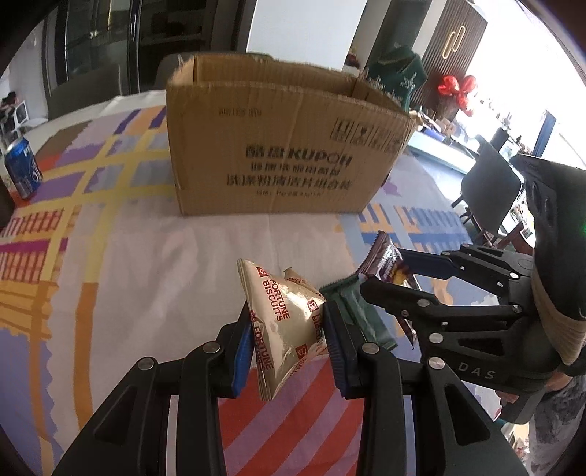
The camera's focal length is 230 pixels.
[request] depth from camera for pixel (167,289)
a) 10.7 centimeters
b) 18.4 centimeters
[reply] b) 18.4 centimeters
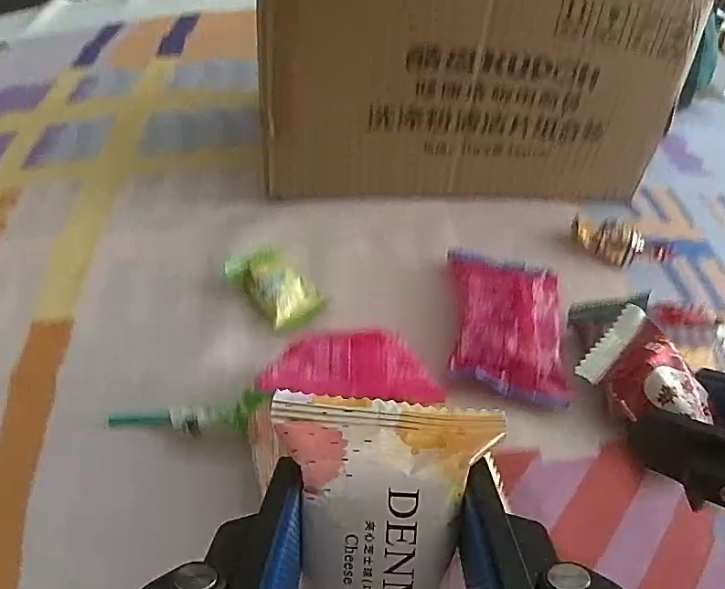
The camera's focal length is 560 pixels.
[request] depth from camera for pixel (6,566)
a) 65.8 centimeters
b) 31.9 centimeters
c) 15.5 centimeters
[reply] c) 15.5 centimeters
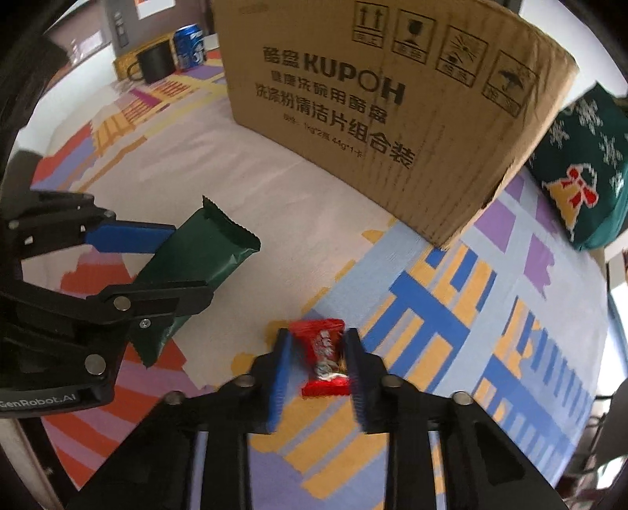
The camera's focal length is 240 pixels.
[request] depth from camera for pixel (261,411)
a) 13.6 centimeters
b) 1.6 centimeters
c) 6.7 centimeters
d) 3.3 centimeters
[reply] c) 6.7 centimeters
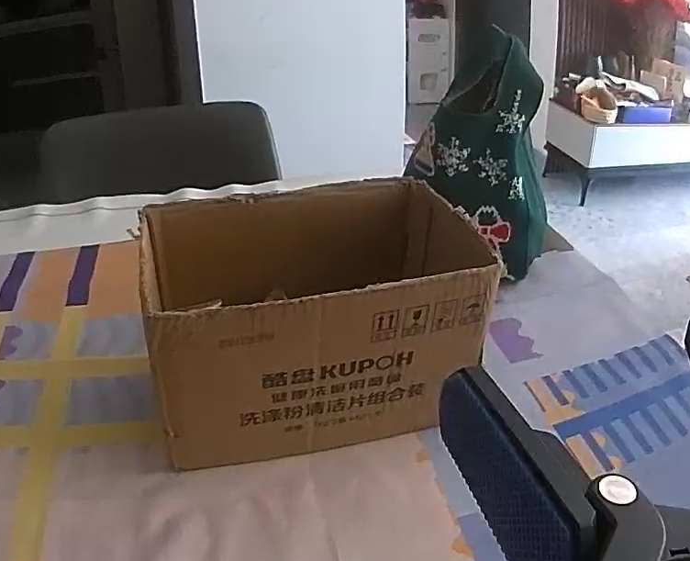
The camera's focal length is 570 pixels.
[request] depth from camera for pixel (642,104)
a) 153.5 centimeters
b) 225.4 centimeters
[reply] b) 225.4 centimeters
